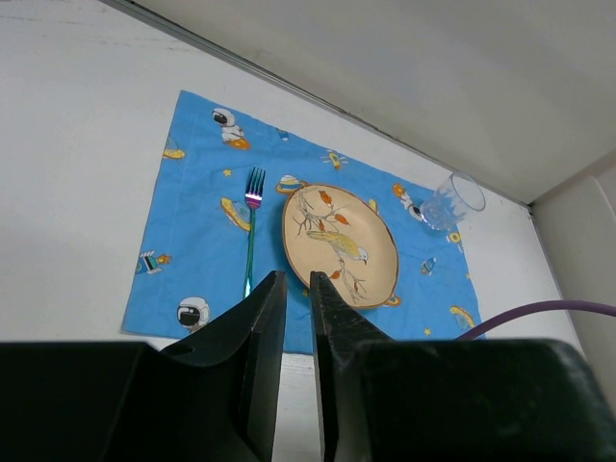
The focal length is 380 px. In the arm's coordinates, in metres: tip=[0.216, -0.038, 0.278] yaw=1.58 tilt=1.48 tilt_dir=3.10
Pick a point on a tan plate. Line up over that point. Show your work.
Tan plate: at (334, 236)
Where the gripper would land: (164, 395)
Offset right in the image ≈ 0.195 m
Offset up in the image ≈ 0.234 m
Image right, in the arm's axes = (cos(yaw), sin(yaw)) = (cos(1.58), sin(1.58)) = (-0.009, 1.000)
Image up, in the arm's axes = (-sin(yaw), cos(yaw)) = (-1.000, -0.009)
Move = offset right · image right + offset up · image up = 0.195 · (-0.009, 1.000) + 0.234 · (-1.000, -0.009) = (-0.236, 0.193) m
Goal = tip + move = (0.216, -0.038) + (-0.236, 0.193) = (-0.020, 0.155) m
Length of the move = √((-0.236)² + 0.193²) = 0.305 m
Lined up before moving (within 0.02 m)? 0.305 ≥ 0.02, so no
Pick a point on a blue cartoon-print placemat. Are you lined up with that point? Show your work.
Blue cartoon-print placemat: at (191, 262)
Where the gripper would land: (164, 395)
Offset right in the image ≈ 0.002 m
Offset up in the image ≈ 0.141 m
Image right, in the arm's axes = (cos(yaw), sin(yaw)) = (cos(1.58), sin(1.58)) = (-0.009, 1.000)
Image up, in the arm's axes = (-sin(yaw), cos(yaw)) = (-1.000, -0.009)
Move = offset right · image right + offset up · image up = 0.002 · (-0.009, 1.000) + 0.141 · (-1.000, -0.009) = (-0.141, 0.001) m
Goal = tip + move = (0.216, -0.038) + (-0.141, 0.001) = (0.075, -0.037) m
Length of the move = √((-0.141)² + 0.001²) = 0.141 m
Lined up (within 0.02 m)? 0.141 ≥ 0.02, so no
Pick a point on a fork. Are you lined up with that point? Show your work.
Fork: at (253, 196)
Where the gripper would land: (164, 395)
Offset right in the image ≈ 0.066 m
Offset up in the image ≈ 0.258 m
Image right, in the arm's axes = (cos(yaw), sin(yaw)) = (cos(1.58), sin(1.58)) = (-0.009, 1.000)
Image up, in the arm's axes = (-sin(yaw), cos(yaw)) = (-1.000, -0.009)
Move = offset right · image right + offset up · image up = 0.066 · (-0.009, 1.000) + 0.258 · (-1.000, -0.009) = (-0.259, 0.064) m
Goal = tip + move = (0.216, -0.038) + (-0.259, 0.064) = (-0.043, 0.026) m
Length of the move = √((-0.259)² + 0.064²) = 0.267 m
Lined up (within 0.02 m)? 0.267 ≥ 0.02, so no
